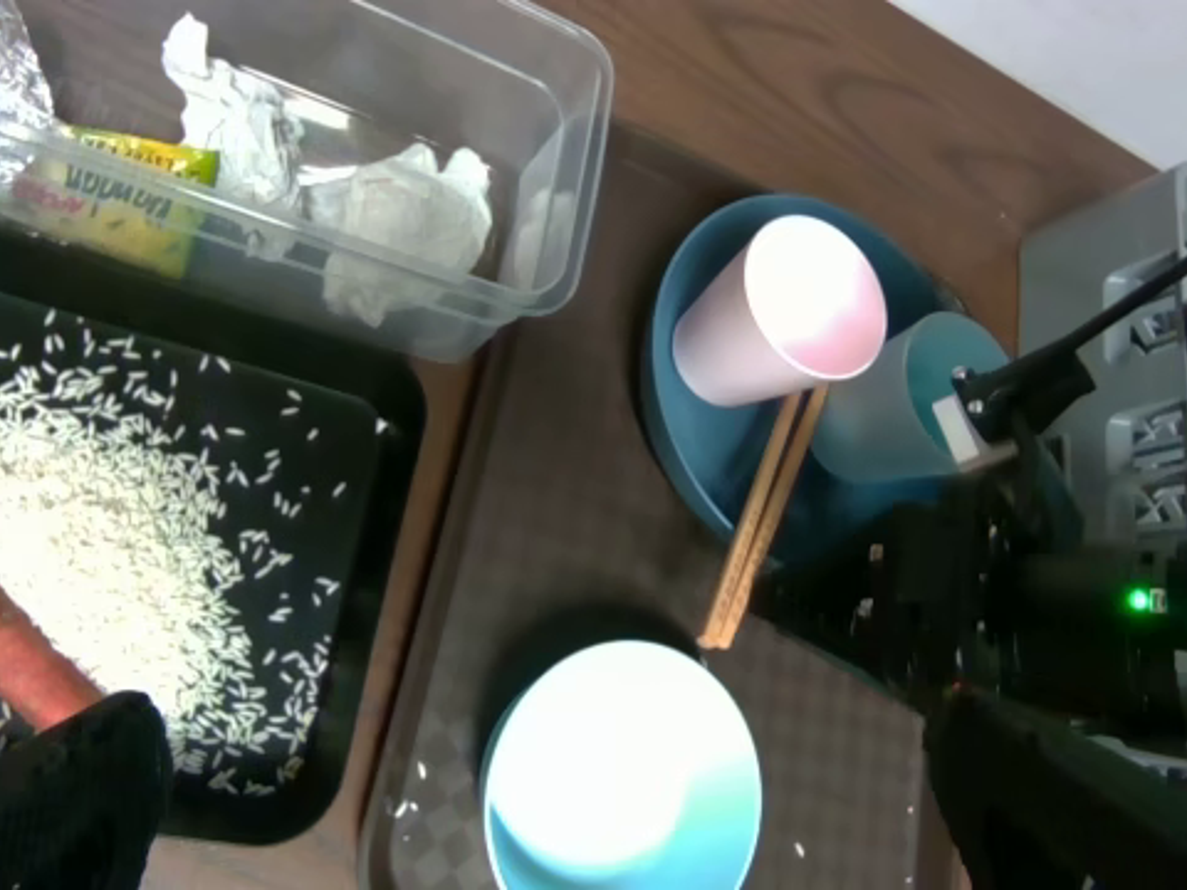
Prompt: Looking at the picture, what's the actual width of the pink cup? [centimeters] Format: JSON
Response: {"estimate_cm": 9.4}

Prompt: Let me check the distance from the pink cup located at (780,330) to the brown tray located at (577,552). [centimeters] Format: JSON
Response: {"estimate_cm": 13.6}

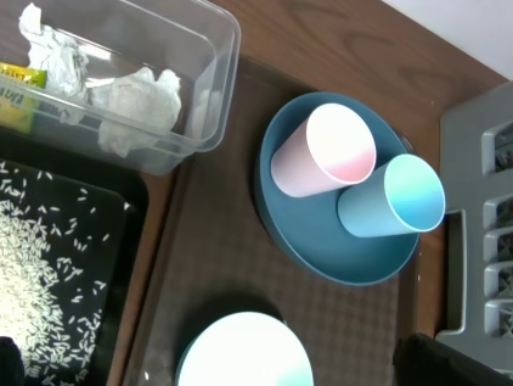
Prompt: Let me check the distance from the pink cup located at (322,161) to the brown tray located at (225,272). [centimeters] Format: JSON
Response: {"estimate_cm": 13.6}

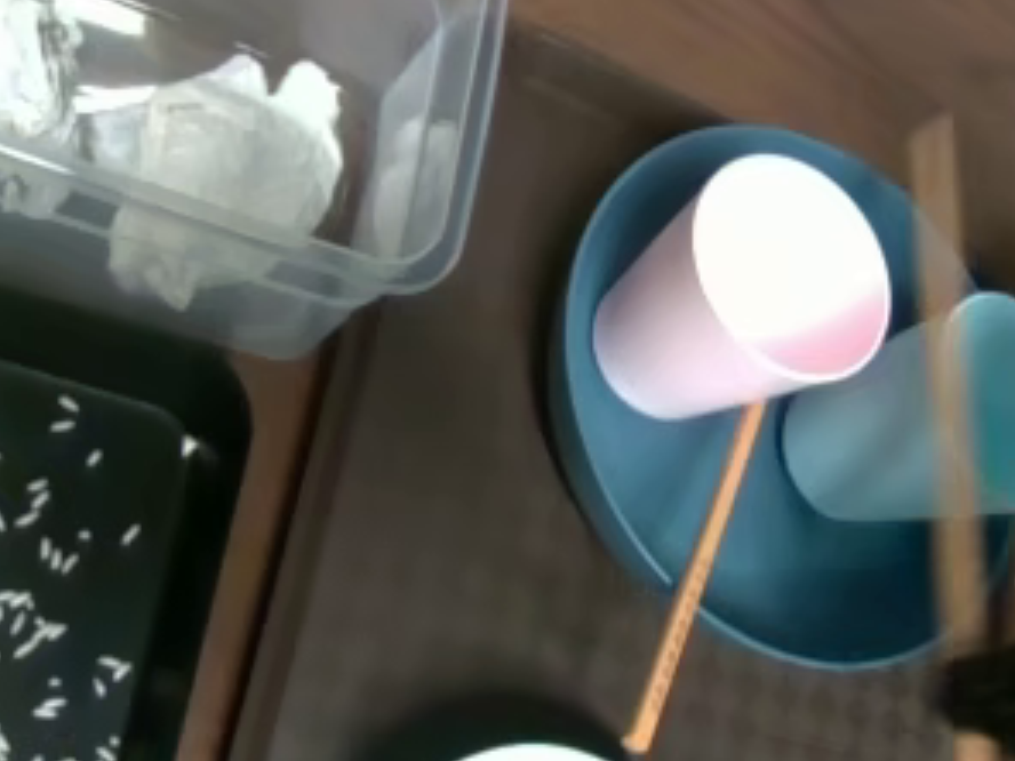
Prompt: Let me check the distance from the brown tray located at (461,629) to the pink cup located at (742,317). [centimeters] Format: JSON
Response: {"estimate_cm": 13.7}

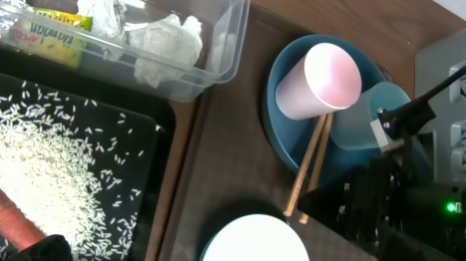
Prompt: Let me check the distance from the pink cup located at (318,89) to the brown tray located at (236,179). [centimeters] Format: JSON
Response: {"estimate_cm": 13.7}

